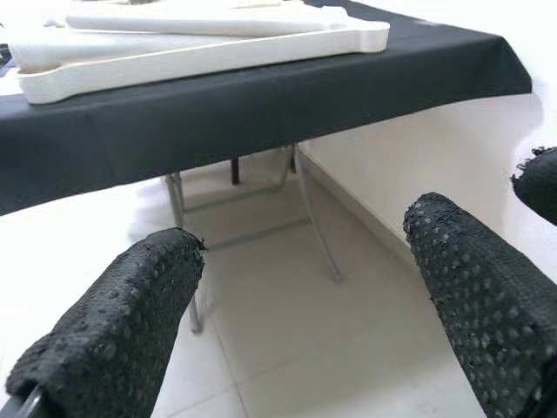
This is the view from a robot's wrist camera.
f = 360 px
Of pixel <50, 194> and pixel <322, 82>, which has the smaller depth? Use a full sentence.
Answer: From the camera's viewpoint, the closer of pixel <50, 194> and pixel <322, 82> is pixel <50, 194>.
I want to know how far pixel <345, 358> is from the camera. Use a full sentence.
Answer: The estimated depth of pixel <345, 358> from the camera is 35 inches.
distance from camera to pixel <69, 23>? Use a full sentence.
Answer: Pixel <69, 23> has a depth from the camera of 16 inches.
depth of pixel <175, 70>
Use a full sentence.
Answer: In this image, the depth of pixel <175, 70> is roughly 18 inches.
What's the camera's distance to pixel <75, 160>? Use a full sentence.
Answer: The camera sees pixel <75, 160> at a depth of 16 inches.
